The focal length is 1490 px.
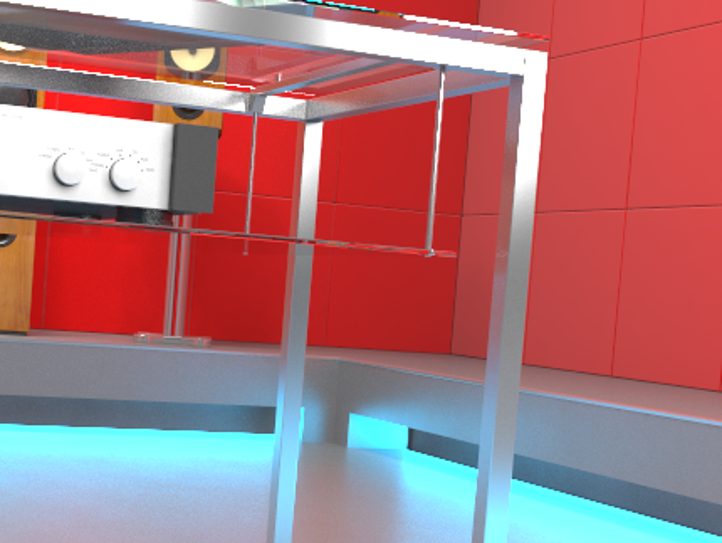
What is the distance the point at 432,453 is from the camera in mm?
4214

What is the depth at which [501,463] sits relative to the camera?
4.70 ft

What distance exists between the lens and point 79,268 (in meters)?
4.82

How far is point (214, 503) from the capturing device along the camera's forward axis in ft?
9.63

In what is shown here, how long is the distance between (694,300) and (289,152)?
5.16 feet

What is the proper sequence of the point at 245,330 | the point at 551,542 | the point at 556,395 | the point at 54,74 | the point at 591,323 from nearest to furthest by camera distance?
the point at 54,74 → the point at 551,542 → the point at 556,395 → the point at 591,323 → the point at 245,330

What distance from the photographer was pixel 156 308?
493 cm

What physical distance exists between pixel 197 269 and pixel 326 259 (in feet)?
1.56

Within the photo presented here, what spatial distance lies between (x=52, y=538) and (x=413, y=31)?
1285 mm

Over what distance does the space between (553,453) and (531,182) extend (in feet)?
6.35

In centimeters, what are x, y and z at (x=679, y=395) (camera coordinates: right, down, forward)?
(77, 31, 369)

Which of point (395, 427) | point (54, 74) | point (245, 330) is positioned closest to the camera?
point (54, 74)

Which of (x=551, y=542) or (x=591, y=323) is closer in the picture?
(x=551, y=542)

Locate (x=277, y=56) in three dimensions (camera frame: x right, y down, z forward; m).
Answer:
(-0.09, -0.23, 1.64)

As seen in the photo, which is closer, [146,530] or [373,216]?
[146,530]

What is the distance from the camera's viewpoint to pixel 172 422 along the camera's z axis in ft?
14.3

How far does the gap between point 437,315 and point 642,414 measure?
2.38 m

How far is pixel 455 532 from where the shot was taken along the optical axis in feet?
9.28

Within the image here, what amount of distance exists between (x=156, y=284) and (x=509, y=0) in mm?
1558

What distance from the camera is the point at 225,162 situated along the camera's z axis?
503 cm

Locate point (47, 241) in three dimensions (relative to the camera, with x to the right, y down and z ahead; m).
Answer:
(-1.01, -0.10, 4.77)

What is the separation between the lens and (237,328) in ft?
16.6

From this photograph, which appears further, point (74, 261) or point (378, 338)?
point (378, 338)
